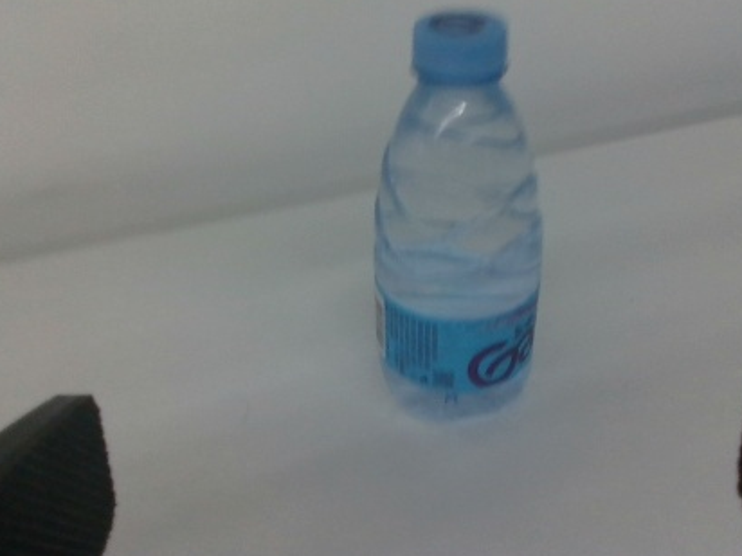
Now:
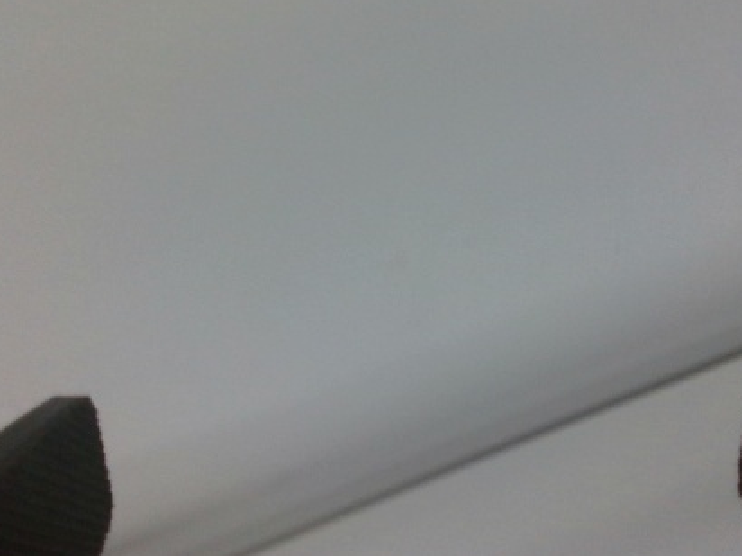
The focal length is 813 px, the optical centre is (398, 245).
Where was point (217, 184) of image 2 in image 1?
out of view
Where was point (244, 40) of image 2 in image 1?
out of view
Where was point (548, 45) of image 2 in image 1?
out of view
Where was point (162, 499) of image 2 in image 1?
out of view
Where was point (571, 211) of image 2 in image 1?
out of view
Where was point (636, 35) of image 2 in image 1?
out of view
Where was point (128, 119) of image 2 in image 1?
out of view
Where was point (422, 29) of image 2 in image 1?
out of view
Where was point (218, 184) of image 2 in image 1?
out of view
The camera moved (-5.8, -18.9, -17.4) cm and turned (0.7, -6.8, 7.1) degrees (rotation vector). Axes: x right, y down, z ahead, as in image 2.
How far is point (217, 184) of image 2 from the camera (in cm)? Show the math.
Same point in image 1: out of view, so can't triangulate
Depth ≈ 53.8 cm
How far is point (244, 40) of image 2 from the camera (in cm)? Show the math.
Same point in image 1: out of view, so can't triangulate
Depth ≈ 50.3 cm
